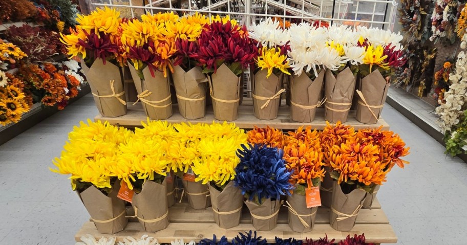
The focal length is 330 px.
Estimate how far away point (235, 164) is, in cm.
103.9
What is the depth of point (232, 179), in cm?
103.0
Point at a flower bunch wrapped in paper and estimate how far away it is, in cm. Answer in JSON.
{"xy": [96, 172], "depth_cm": 99.4}
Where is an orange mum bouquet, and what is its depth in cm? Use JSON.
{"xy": [266, 137], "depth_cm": 114.9}
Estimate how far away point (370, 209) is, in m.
1.229
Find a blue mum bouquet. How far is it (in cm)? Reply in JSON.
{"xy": [262, 183], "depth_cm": 98.0}
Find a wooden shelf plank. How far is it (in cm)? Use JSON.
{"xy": [241, 120], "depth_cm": 119.8}
